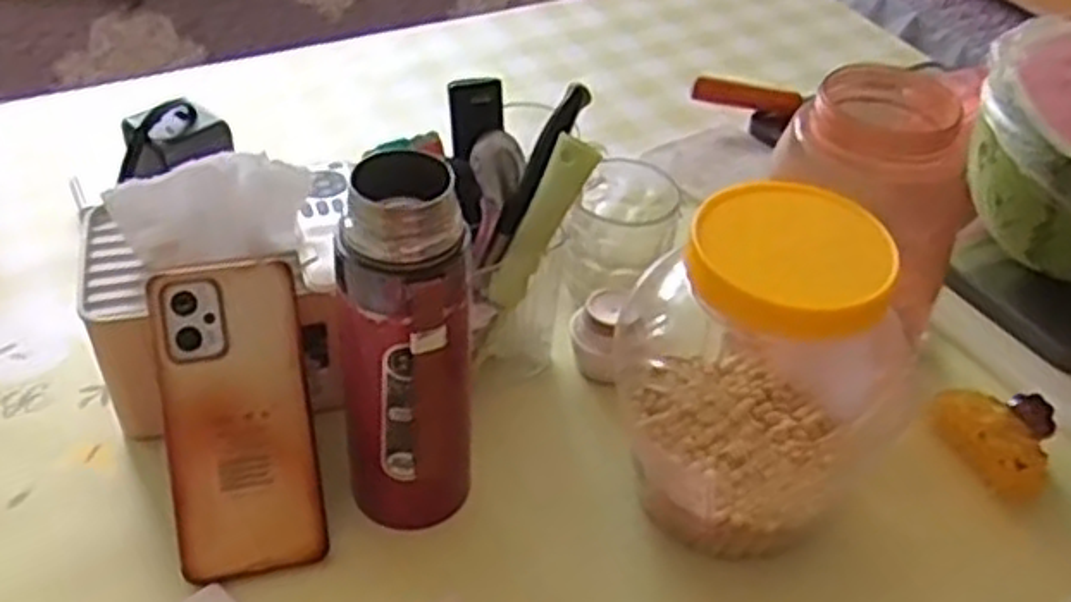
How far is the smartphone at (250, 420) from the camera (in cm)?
52.9
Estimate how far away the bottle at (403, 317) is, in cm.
49.7
